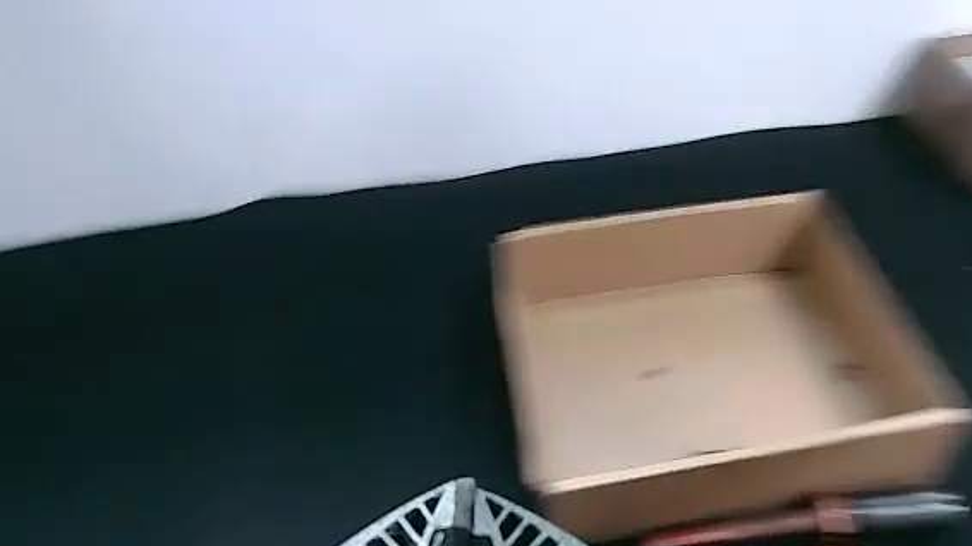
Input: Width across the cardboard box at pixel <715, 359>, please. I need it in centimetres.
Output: 16.6 centimetres
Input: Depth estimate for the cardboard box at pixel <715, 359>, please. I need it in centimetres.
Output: 35.5 centimetres
